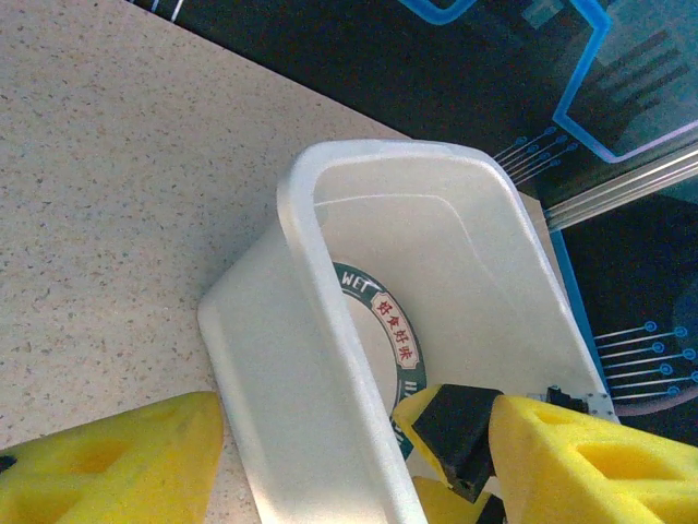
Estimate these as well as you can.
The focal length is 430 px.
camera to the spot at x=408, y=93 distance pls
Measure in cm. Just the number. 53.9
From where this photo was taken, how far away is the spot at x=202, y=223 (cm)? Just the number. 35.5
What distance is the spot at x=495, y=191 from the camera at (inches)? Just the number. 13.2
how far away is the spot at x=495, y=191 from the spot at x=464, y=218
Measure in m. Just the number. 0.037
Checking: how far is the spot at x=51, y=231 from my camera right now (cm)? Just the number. 28.2
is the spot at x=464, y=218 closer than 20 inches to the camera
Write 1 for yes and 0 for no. 1
